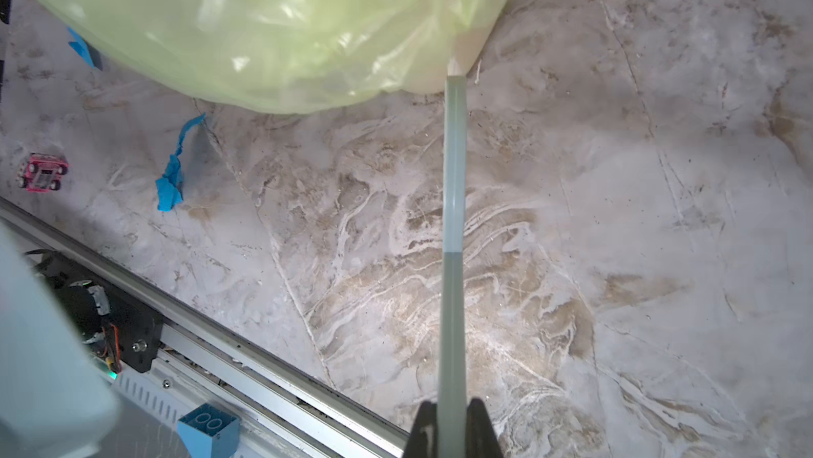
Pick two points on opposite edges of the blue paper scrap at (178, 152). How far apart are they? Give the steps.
Physical size ≈ 9.9 cm
Endpoints: (163, 211), (187, 121)
Size in pixels = √((187 - 163)² + (211 - 121)²) = 93 px
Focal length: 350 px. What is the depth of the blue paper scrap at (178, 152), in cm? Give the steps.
Depth = focal length × physical size / size in pixels = 350 × 9.9 / 93 = 37.3 cm
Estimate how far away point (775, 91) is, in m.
0.234
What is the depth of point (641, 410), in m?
0.268
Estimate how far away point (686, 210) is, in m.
0.252
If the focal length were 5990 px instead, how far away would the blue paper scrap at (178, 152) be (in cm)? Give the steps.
Depth = focal length × physical size / size in pixels = 5990 × 9.9 / 93 = 637.6 cm
